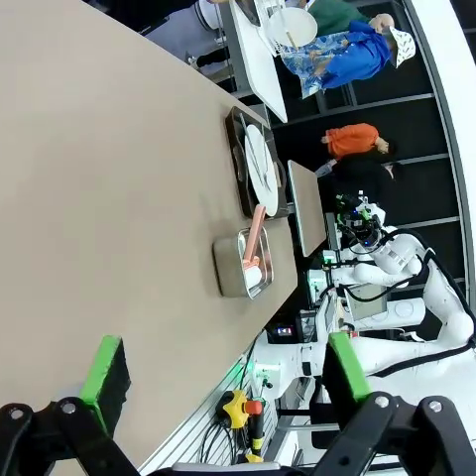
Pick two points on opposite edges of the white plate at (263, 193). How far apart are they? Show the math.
Real size ≈ 25.6 cm
Edges: (254, 124), (269, 215)
Size in the image = √((269 − 254)² + (215 − 124)²) = 92 px
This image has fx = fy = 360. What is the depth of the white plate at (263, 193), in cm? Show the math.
Distance from the camera = focal length × real size ÷ size in the image = 360 × 25.6 ÷ 92 = 100.2 cm
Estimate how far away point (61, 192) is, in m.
0.34
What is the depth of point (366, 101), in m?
3.37
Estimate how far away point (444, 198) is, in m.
3.12
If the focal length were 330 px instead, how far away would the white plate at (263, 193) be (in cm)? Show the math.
Distance from the camera = focal length × real size ÷ size in the image = 330 × 25.6 ÷ 92 = 91.8 cm
